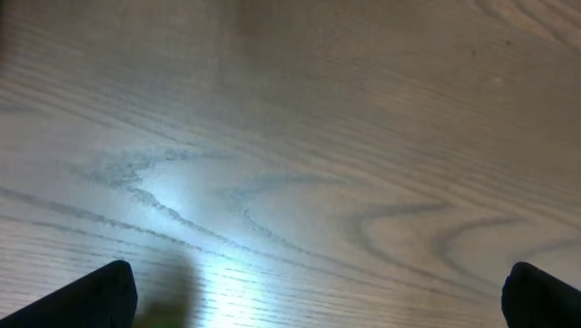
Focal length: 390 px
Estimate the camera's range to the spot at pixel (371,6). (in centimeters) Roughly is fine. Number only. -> 32
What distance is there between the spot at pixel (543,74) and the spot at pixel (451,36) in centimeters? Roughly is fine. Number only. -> 11
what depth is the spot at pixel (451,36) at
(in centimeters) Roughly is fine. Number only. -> 34
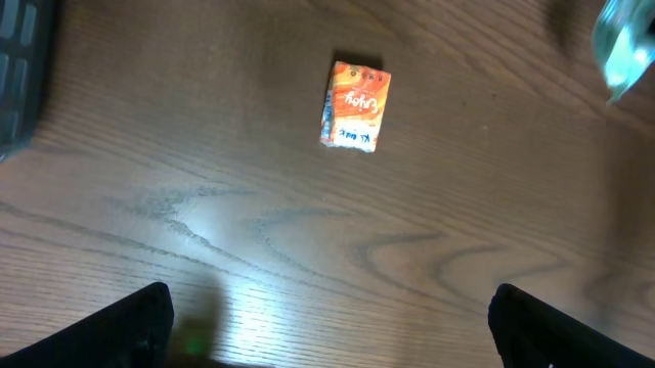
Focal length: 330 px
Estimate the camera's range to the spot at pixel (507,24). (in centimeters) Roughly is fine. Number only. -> 35
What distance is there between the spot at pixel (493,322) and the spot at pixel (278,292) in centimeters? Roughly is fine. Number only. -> 28
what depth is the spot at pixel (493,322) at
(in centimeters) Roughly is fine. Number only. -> 9
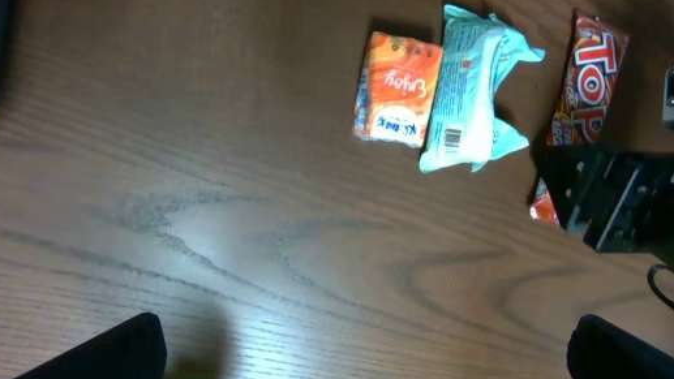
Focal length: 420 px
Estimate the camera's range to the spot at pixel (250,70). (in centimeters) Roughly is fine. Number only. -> 31
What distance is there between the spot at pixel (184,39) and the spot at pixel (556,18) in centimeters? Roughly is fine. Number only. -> 29
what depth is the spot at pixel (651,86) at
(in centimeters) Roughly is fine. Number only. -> 36
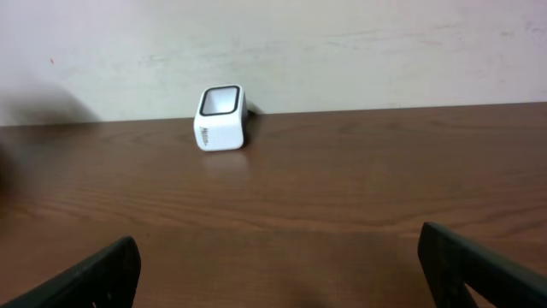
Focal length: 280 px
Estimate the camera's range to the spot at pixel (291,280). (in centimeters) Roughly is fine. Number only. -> 27
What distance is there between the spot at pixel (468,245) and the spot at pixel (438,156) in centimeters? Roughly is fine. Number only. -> 39
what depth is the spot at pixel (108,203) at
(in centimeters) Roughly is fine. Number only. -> 42
